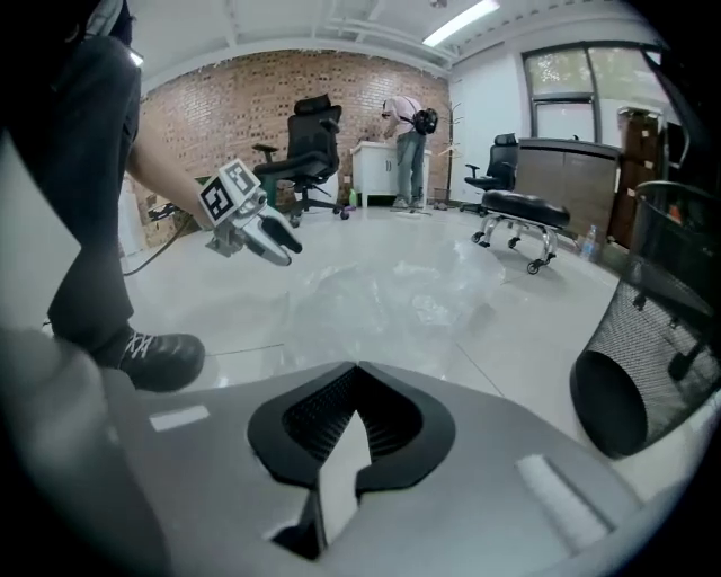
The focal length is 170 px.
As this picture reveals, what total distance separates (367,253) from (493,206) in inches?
18.27

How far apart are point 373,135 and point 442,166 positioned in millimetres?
1234

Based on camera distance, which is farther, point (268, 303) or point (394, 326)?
point (268, 303)

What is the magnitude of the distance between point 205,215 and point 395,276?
0.418 m

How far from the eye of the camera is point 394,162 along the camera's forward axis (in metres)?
1.863

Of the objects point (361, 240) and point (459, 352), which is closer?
point (459, 352)

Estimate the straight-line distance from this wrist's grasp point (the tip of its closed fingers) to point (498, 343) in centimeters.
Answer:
26.1

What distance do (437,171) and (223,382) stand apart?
130.23 inches

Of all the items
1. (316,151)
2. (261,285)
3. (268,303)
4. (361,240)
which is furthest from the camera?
(316,151)

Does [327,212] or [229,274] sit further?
[327,212]

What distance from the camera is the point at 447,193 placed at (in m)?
2.027

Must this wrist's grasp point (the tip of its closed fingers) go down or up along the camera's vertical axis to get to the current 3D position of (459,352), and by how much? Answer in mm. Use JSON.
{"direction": "down", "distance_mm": 49}

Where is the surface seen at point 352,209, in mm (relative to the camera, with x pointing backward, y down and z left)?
(-1794, -822, 77)

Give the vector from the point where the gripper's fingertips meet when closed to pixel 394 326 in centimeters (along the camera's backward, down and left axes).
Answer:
(-16.7, 1.8, -6.6)

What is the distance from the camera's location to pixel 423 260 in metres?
0.510

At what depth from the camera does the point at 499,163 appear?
5.006ft

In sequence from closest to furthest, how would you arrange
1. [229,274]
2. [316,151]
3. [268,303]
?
[268,303], [229,274], [316,151]

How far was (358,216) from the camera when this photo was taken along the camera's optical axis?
1.343 m

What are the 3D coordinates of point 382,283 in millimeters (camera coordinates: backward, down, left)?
(-393, 1, -55)

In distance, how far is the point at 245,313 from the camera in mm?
294

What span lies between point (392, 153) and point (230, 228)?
226.2 cm

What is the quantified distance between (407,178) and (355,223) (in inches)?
50.73

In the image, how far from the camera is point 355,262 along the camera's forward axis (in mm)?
509

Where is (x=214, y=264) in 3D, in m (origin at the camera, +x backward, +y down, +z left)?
(-0.539, -0.073, 0.557)

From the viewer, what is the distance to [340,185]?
7.278 feet

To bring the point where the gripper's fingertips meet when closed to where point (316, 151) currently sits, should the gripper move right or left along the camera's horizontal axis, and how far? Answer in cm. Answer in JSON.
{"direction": "left", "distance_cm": 25.3}

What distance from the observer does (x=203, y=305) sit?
312 millimetres
